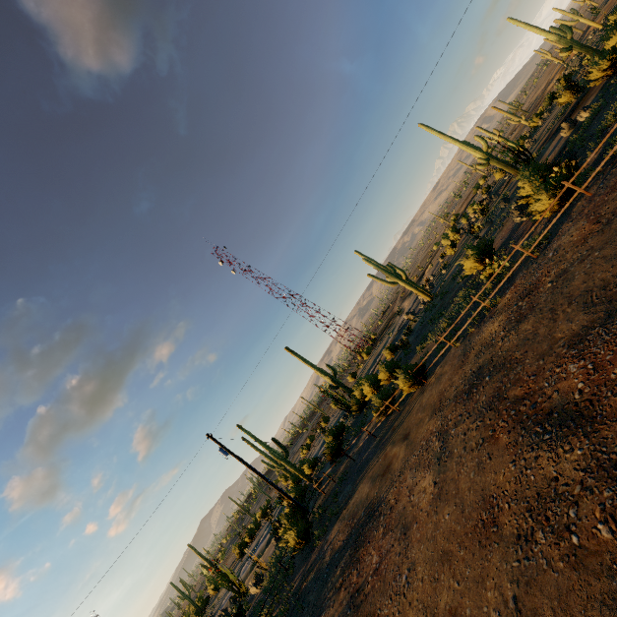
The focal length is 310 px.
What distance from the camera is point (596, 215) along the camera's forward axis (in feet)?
31.5

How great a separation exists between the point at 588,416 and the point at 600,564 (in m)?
2.21

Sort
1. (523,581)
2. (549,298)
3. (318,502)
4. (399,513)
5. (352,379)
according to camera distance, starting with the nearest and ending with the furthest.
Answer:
1. (523,581)
2. (549,298)
3. (399,513)
4. (318,502)
5. (352,379)

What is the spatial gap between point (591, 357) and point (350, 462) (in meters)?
17.4

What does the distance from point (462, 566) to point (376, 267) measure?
2878 cm

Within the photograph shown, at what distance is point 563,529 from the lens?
4484mm

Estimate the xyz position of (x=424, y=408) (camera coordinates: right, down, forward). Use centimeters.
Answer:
(511, 439, 1378)

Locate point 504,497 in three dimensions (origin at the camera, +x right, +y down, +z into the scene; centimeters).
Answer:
(366, 352, 588)

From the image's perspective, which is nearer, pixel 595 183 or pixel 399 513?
pixel 399 513

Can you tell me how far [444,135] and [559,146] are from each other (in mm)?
9173

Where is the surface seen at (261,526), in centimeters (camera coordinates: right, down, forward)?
(-853, 4004, 5787)

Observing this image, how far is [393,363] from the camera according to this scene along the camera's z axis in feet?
77.8

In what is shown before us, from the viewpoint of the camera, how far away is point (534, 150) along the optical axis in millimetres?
33161

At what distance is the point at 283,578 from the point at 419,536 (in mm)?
13951

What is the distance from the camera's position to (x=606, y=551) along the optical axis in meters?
3.83

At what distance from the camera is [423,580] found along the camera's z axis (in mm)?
6653

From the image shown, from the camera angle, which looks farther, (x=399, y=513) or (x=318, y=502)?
(x=318, y=502)

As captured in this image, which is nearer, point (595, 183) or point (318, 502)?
point (595, 183)

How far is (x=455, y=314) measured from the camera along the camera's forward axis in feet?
61.3

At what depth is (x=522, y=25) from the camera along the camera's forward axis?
2858 cm

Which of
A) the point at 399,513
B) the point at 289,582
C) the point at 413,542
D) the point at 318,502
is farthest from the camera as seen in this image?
the point at 318,502

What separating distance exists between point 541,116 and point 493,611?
60.3 meters

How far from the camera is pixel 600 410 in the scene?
506 cm
